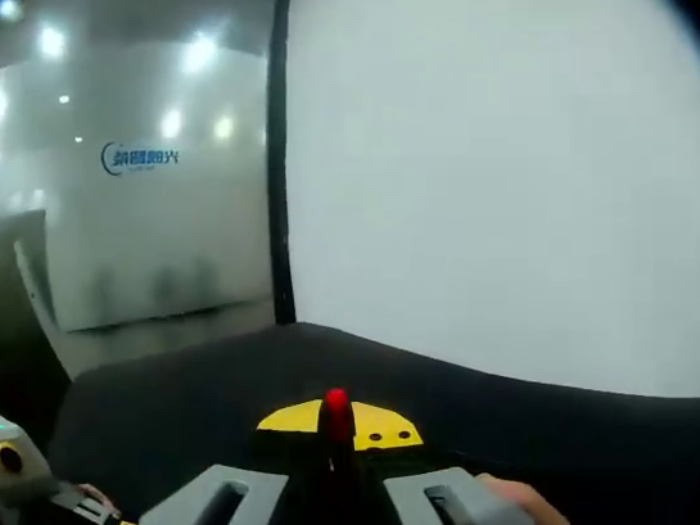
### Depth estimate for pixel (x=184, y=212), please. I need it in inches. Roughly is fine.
Its depth is about 25 inches.

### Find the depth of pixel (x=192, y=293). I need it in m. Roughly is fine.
It's roughly 0.67 meters from the lens.

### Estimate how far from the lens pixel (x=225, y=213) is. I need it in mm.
Around 726 millimeters.

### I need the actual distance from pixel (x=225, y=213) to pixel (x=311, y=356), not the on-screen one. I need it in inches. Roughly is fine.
Around 19 inches.

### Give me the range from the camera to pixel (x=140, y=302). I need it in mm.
About 563 millimeters.

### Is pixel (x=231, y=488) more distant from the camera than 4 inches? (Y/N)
N

